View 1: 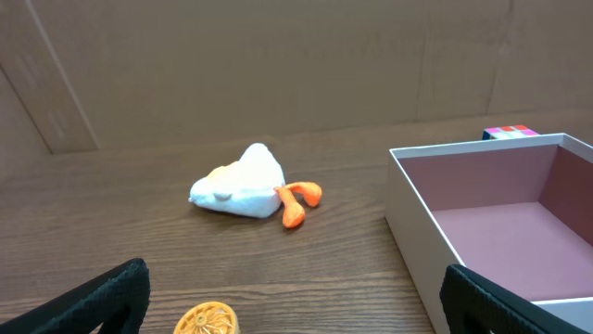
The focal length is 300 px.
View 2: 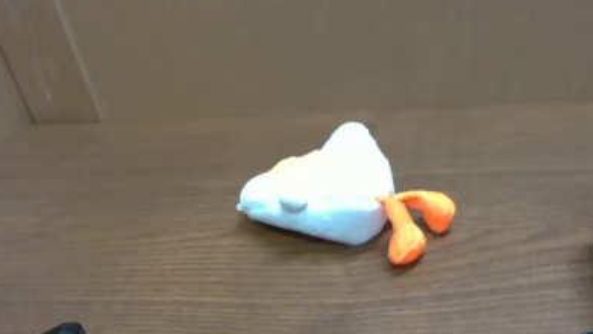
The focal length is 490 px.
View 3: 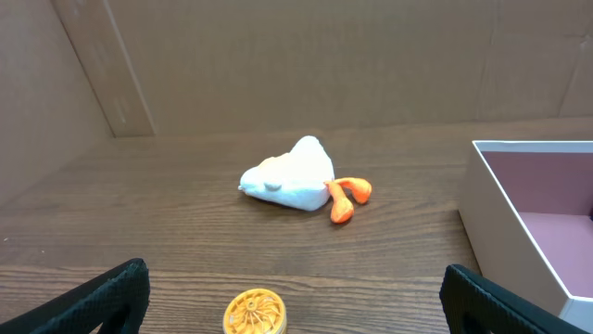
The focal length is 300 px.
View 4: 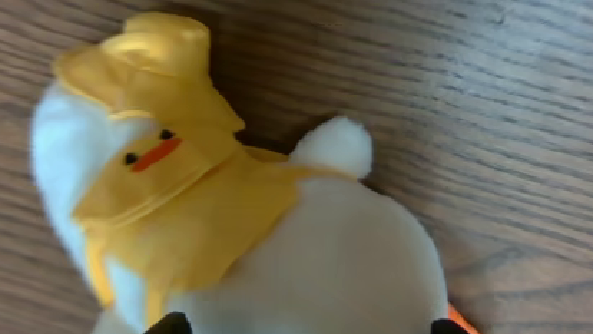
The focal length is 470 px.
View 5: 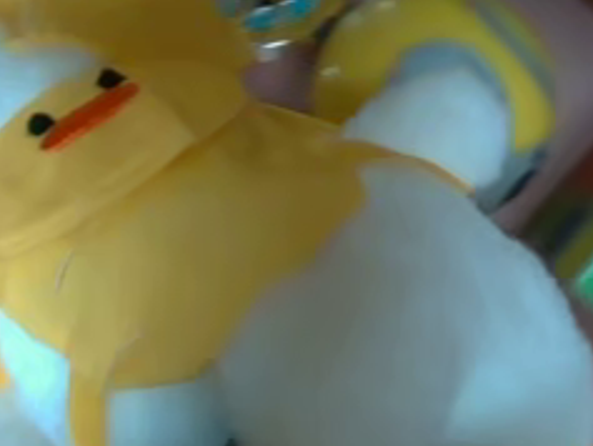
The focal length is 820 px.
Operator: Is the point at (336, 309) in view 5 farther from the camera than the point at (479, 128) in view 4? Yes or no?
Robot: No.
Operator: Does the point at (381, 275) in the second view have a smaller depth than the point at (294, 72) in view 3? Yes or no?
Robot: Yes.
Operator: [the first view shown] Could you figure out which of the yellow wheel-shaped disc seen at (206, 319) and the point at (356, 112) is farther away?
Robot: The point at (356, 112).
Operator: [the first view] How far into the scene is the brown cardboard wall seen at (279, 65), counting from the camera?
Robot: Roughly 553 mm.
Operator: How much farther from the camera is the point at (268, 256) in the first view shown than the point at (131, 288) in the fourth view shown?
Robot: 222 mm.
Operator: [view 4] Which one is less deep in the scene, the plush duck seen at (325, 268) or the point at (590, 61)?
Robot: The plush duck seen at (325, 268).
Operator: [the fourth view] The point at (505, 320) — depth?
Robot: Roughly 161 mm.
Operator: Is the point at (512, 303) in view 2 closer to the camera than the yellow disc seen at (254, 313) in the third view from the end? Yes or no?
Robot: No.
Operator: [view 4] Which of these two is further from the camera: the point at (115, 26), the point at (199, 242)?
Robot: The point at (115, 26).
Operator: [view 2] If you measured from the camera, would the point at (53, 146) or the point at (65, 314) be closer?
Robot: The point at (65, 314).
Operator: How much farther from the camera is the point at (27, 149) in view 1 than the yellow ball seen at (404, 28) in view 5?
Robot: 417 mm.
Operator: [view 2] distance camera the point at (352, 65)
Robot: Roughly 591 mm.
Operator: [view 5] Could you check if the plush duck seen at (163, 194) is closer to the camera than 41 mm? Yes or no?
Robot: No.
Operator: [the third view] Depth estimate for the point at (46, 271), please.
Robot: Roughly 340 mm.
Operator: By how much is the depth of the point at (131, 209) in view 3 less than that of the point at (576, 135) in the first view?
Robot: 70 mm.
